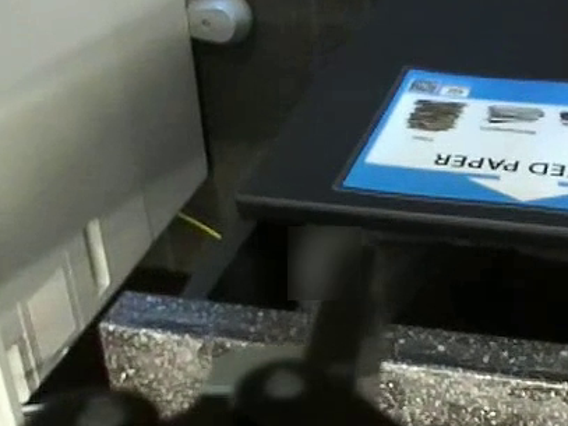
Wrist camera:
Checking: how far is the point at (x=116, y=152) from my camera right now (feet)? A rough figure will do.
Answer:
4
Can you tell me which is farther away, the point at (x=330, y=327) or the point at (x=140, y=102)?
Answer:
point at (x=140, y=102)
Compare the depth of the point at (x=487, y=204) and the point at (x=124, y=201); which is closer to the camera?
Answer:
point at (x=487, y=204)
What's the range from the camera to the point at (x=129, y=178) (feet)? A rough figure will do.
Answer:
4
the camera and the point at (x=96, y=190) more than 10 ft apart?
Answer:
No.
